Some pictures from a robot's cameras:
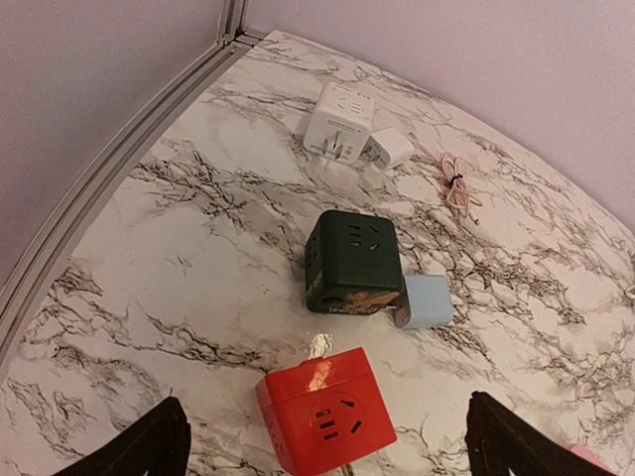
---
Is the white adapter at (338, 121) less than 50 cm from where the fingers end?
Yes
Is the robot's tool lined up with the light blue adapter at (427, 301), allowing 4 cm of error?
No
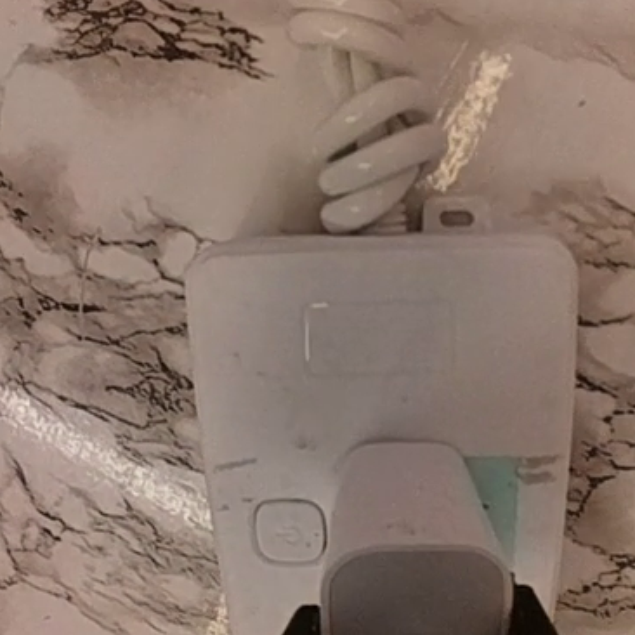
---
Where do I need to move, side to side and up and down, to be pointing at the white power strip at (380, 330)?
Left 0.3 cm / up 3.6 cm
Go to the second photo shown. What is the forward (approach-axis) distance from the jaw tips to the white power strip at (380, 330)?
4.1 cm
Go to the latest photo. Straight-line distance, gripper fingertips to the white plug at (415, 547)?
2.7 cm
